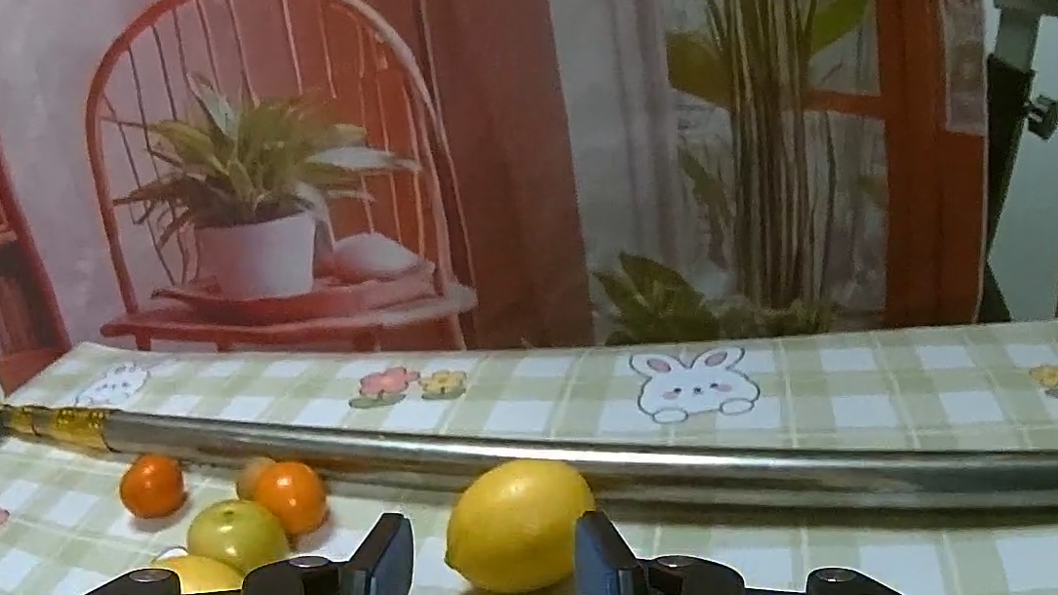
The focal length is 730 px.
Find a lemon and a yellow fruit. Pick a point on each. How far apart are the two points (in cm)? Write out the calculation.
Lemon: pixel (511, 523), depth: about 27.9 cm
Yellow fruit: pixel (196, 572), depth: about 26.7 cm
Difference across the image: about 12.7 cm
Depth difference = 27.9 - 26.7 = 1.2 cm
Distance = sqrt(difference across the image^2 + depth difference^2) = sqrt(12.7^2 + 1.2^2) = 12.8 cm
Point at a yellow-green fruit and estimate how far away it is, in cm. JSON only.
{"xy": [240, 532], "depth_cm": 30.8}
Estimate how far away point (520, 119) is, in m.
0.625
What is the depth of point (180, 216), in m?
0.732
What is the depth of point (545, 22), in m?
0.576
